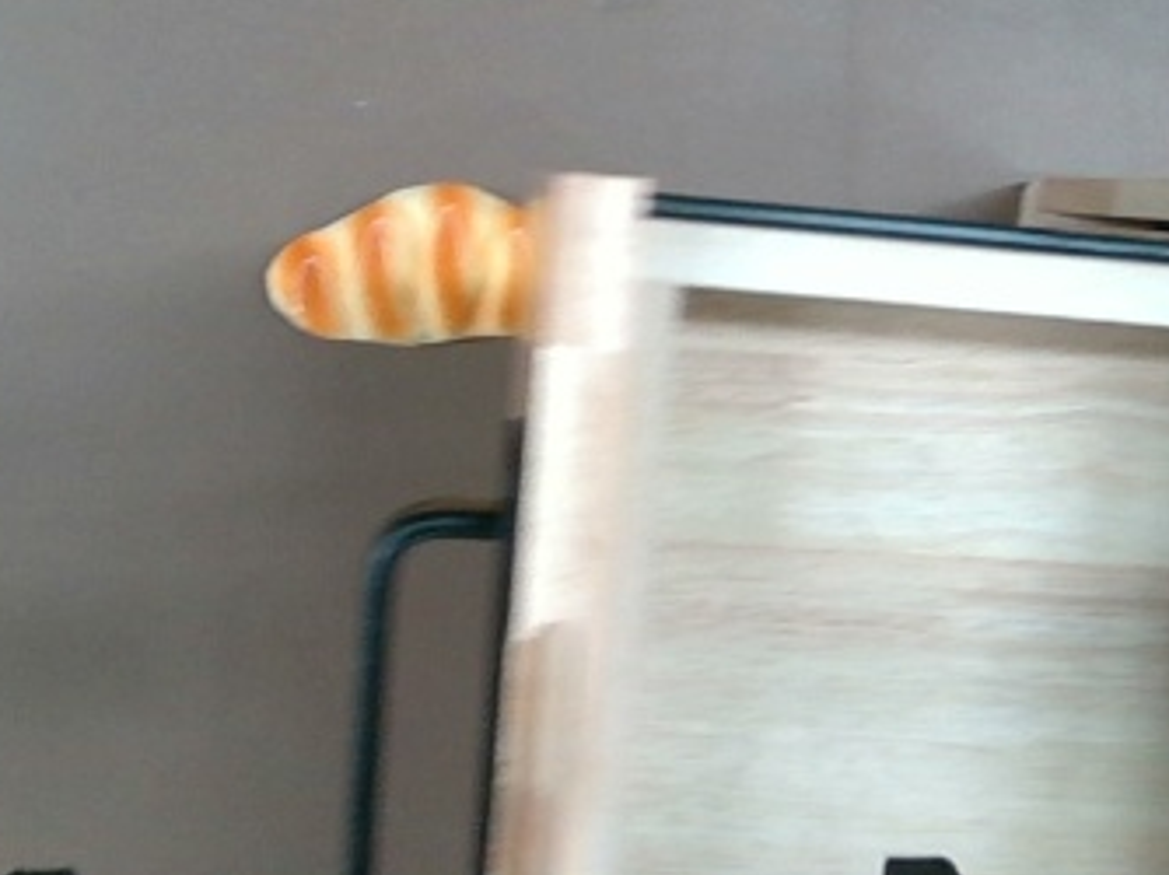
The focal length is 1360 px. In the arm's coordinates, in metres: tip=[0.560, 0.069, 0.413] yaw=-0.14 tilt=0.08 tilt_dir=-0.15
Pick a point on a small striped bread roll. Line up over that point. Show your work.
Small striped bread roll: pixel (428, 264)
Going straight down, the gripper lands at: (462, 352)
Offset right in the picture ≈ -0.013 m
Offset up in the picture ≈ 0.040 m
Picture right, in the arm's axes = (cos(yaw), sin(yaw)) = (cos(-0.14), sin(-0.14)) = (0.990, -0.140)
Picture up, in the arm's axes = (-sin(yaw), cos(yaw)) = (0.140, 0.990)
Move = offset right × picture right + offset up × picture up = -0.013 × (0.990, -0.140) + 0.040 × (0.140, 0.990) = (-0.007, 0.041) m
New position = tip + move = (0.560, 0.069) + (-0.007, 0.041) = (0.553, 0.110) m
Distance to move = √((-0.007)² + 0.041²) = 0.042 m
Lined up before moving (within 0.02 m)? 0.042 ≥ 0.02, so no
